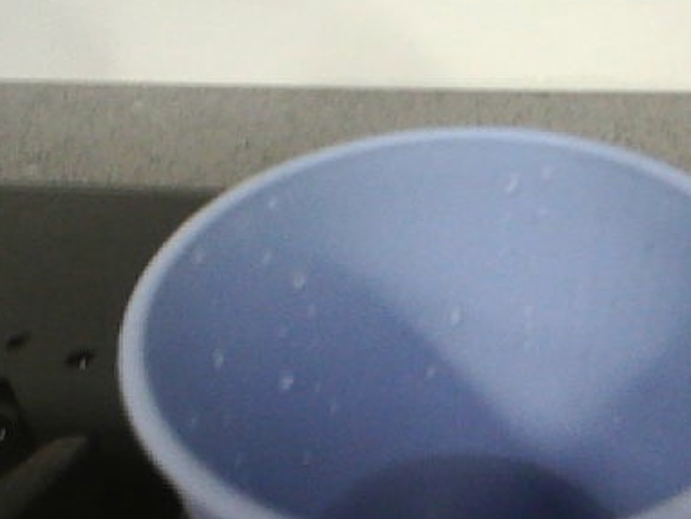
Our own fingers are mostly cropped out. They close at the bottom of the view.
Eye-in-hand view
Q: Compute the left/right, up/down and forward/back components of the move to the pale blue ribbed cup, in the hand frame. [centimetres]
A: 0.6 centimeters to the right, 0.1 centimeters up and 2.9 centimeters forward
